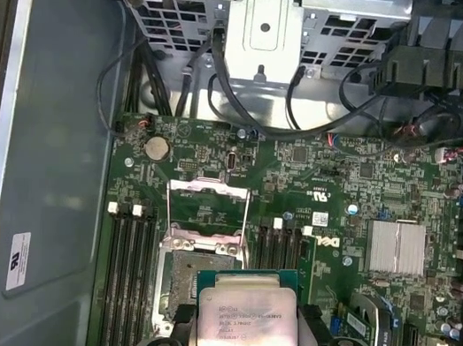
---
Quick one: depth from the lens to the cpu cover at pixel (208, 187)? roughly 30.1 centimetres
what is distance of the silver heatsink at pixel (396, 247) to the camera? roughly 28.7 centimetres
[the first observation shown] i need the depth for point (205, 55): roughly 32.2 centimetres
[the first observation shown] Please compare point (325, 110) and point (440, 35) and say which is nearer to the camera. point (440, 35)
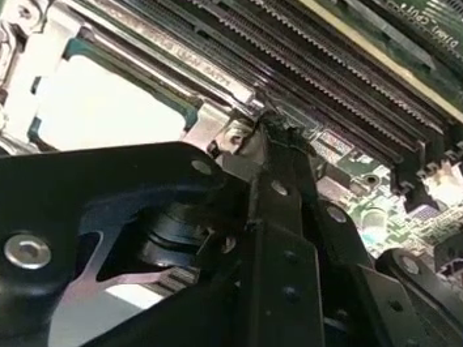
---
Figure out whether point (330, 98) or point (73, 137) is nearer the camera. point (330, 98)
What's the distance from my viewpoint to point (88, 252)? roughly 9.3 centimetres
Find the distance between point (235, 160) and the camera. roughly 13.8 centimetres
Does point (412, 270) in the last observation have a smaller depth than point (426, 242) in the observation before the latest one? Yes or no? yes
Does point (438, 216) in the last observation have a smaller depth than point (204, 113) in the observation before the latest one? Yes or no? yes
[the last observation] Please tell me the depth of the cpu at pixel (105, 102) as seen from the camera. roughly 15.7 centimetres
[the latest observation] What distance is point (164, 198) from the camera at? roughly 10.0 centimetres
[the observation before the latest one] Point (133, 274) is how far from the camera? roughly 29.1 centimetres
